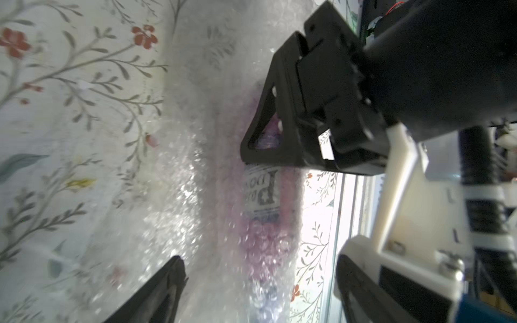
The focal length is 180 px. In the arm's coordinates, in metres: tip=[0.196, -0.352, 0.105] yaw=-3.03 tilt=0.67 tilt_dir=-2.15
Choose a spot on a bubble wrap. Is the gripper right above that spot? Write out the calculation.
Bubble wrap: at (196, 213)
Spot straight below the gripper: (216, 219)
Offset right in the image ≈ -0.019 m
Offset up in the image ≈ 0.008 m
Image right, in the arm's axes = (cos(yaw), sin(yaw)) = (cos(-3.03), sin(-3.03)) = (-0.994, -0.111)
Image up, in the arm's axes = (-sin(yaw), cos(yaw)) = (0.111, -0.994)
Move = offset right × image right + offset up × image up = -0.019 × (-0.994, -0.111) + 0.008 × (0.111, -0.994) = (0.020, -0.006) m
Goal = tip + move = (0.196, -0.352) + (0.020, -0.006) = (0.216, -0.358) m
Distance to move = √(0.020² + (-0.006)²) = 0.021 m
Lined up (within 0.02 m)? 0.021 ≥ 0.02, so no
